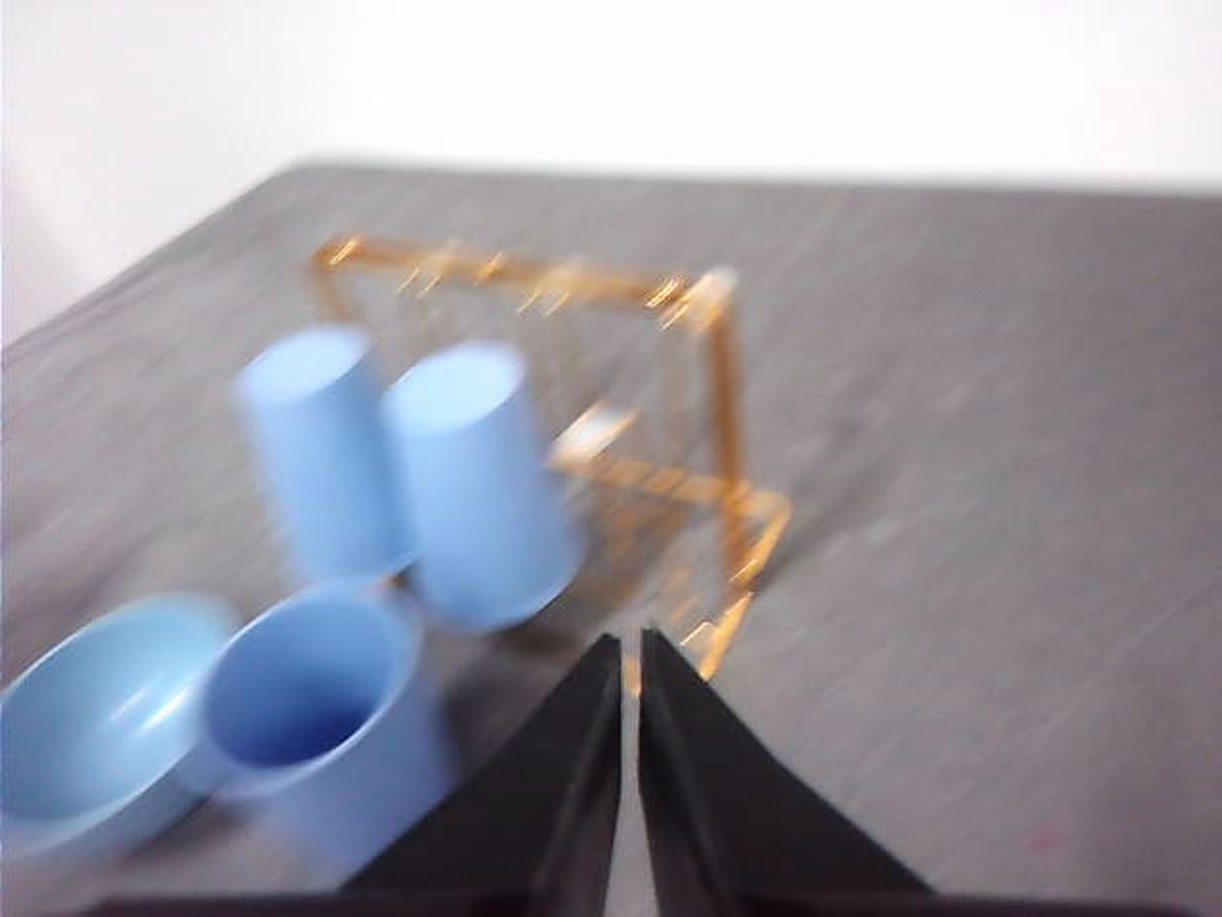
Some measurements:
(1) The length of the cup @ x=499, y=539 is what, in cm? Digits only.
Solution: 13.0
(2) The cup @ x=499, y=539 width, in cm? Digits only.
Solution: 6.7
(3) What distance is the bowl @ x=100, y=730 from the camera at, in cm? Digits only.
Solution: 42.7
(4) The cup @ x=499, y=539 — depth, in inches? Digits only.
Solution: 15.1
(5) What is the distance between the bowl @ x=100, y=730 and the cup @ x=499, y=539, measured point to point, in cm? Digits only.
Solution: 23.0
